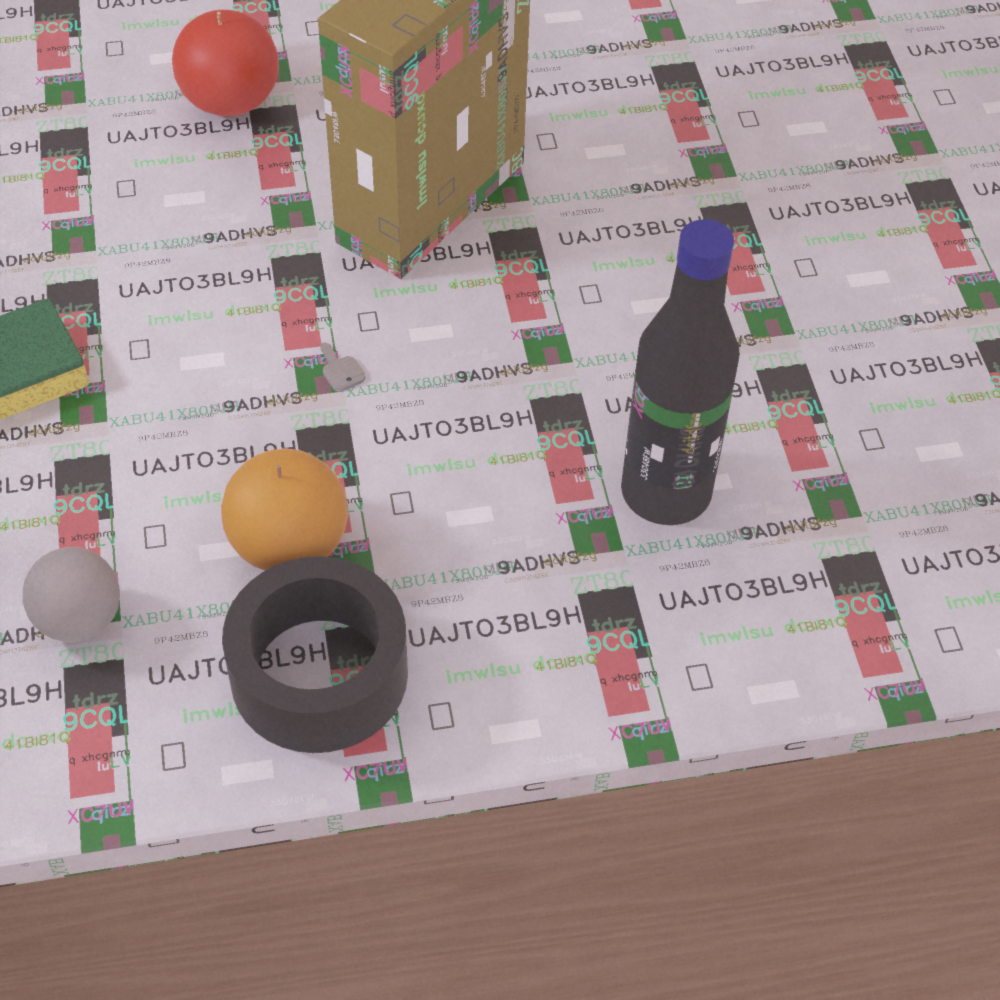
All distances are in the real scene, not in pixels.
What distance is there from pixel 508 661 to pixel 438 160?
363 millimetres

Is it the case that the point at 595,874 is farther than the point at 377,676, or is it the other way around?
the point at 595,874

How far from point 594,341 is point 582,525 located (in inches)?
6.18

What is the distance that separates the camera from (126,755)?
1.04 meters

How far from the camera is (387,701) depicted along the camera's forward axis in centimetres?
103.6

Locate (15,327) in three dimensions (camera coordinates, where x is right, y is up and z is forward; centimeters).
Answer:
(-32.6, 11.6, 119.5)

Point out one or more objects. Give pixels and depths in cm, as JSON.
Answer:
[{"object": "box", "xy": [419, 117], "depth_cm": 116.7}, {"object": "bottle", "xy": [683, 385], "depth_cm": 103.0}]

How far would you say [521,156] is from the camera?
132.7cm

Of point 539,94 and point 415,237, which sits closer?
point 415,237

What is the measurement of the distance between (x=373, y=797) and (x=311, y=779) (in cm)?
3.8

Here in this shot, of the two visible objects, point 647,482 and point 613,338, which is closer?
point 647,482

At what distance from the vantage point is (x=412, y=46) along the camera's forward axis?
1114 millimetres

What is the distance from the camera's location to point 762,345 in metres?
1.23

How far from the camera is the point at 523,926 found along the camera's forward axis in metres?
1.88

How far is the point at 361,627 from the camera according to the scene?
3.559ft

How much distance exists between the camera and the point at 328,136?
119.9cm

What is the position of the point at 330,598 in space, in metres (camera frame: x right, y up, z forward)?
(-0.103, -0.060, 1.074)

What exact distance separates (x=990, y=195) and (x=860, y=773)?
0.85 meters
